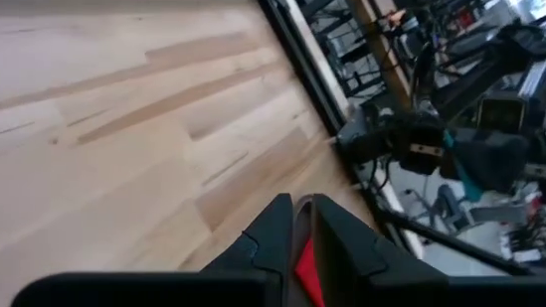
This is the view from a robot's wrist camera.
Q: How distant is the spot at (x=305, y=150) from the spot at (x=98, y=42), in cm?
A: Around 34.7 centimetres, point to point.
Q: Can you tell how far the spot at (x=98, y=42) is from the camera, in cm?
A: Depth: 31.4 centimetres.
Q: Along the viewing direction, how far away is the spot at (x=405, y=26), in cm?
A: 132.0 centimetres, roughly.
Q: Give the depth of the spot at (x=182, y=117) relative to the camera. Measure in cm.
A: I'd say 36.5 centimetres.
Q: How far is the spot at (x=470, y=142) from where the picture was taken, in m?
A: Approximately 0.320 metres.
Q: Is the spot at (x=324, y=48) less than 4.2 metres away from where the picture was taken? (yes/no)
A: yes
